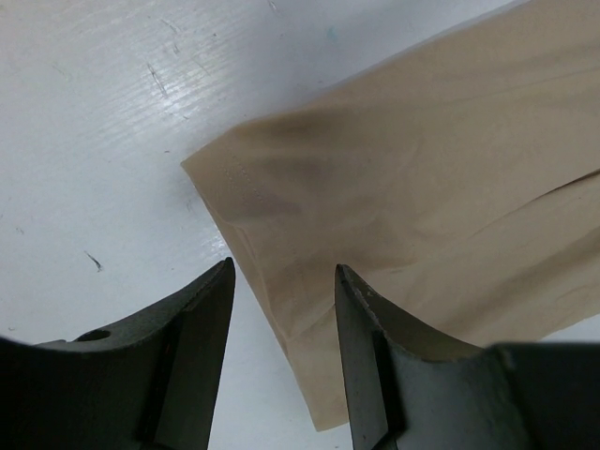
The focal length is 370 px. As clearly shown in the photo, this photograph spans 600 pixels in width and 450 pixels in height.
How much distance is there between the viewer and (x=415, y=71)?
18.7cm

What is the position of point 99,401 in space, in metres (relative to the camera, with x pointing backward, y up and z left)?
(-0.056, -0.027, 0.031)

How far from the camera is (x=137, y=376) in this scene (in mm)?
62

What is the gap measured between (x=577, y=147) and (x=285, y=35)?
178mm

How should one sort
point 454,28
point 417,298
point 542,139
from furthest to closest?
point 417,298
point 542,139
point 454,28

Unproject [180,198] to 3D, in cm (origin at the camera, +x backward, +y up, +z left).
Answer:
(-19.9, 1.6, 6.4)

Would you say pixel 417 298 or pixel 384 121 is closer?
pixel 384 121

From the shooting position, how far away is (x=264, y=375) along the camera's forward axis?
25.3 centimetres

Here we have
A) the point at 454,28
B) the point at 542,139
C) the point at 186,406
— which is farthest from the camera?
the point at 542,139

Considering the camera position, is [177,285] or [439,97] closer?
[439,97]

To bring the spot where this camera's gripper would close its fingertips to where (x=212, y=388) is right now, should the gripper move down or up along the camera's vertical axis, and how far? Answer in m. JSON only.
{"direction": "down", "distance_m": 0.033}

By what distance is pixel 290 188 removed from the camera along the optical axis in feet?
0.648

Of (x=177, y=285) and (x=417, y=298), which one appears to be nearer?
(x=177, y=285)

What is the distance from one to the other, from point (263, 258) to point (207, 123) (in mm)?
79

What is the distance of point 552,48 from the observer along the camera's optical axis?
0.188 metres

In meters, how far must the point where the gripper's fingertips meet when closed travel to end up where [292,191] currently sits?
0.062

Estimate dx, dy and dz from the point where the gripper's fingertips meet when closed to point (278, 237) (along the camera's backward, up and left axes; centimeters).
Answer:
(-5.8, 1.2, 0.5)

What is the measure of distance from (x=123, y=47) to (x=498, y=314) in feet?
0.910

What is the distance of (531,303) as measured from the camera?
0.252 m

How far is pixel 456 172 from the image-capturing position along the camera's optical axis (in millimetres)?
211

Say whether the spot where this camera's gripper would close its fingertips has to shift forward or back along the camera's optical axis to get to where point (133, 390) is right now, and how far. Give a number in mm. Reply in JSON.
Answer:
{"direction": "back", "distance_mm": 88}

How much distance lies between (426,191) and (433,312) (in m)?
0.088

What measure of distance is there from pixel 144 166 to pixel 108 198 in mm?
27

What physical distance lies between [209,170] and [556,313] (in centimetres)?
25.6

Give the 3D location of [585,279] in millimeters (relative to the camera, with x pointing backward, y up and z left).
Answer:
(-248, -36, -196)

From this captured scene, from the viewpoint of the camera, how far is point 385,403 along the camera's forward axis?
6.4cm

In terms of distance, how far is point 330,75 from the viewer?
0.183 m
